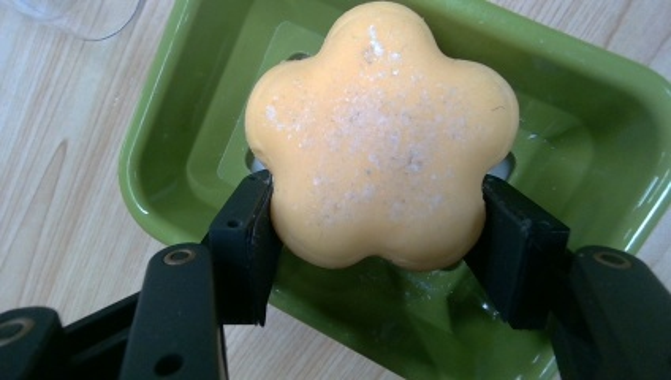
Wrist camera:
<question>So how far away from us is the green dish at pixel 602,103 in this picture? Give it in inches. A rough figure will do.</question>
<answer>3 inches.</answer>
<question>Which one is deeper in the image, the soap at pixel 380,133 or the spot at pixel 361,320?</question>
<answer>The spot at pixel 361,320.</answer>
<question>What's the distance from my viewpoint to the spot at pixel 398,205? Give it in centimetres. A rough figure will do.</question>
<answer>7 centimetres.</answer>
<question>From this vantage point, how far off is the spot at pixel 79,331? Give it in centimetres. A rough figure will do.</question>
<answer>6 centimetres.</answer>
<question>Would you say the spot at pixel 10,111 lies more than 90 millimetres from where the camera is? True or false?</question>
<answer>True.</answer>
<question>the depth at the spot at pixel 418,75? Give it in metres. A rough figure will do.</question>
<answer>0.07 metres.</answer>
